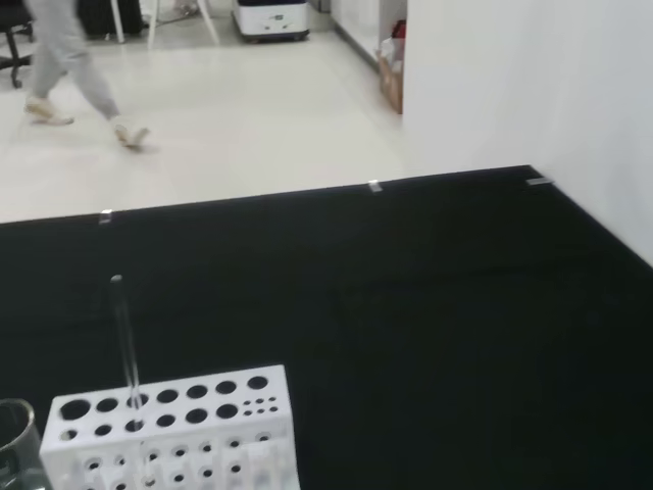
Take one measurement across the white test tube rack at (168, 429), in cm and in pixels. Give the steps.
Physical size ≈ 22.5 cm
Edges: (41, 449), (292, 426)
Apparent size = √((292 - 41)² + (449 - 426)²) = 252 px
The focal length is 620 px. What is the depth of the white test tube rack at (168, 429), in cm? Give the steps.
Depth = focal length · physical size / apparent size = 620 · 22.5 / 252 = 55.4 cm
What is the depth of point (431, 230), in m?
1.069
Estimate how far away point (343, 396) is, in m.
0.735
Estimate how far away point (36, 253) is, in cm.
102.3
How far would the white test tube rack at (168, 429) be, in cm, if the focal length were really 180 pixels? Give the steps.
Depth = focal length · physical size / apparent size = 180 · 22.5 / 252 = 16.1 cm
